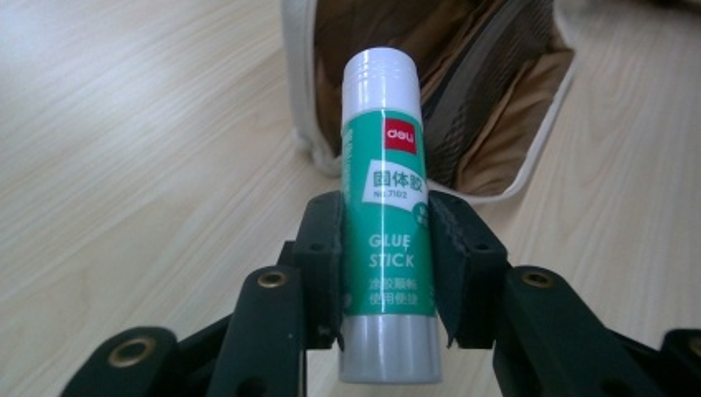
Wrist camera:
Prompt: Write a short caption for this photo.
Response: A robot gripper holds a green and white glue stick in front of a fabric case on a pale wood-grain surface.

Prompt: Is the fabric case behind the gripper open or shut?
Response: The case is open, showing its brown lining.

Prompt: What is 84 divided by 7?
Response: 12

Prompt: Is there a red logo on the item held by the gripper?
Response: Yes, there is.

Prompt: Which is the more distant of the open pencil case located at x=496, y=106 and pixel x=144, y=293?
Response: the open pencil case located at x=496, y=106

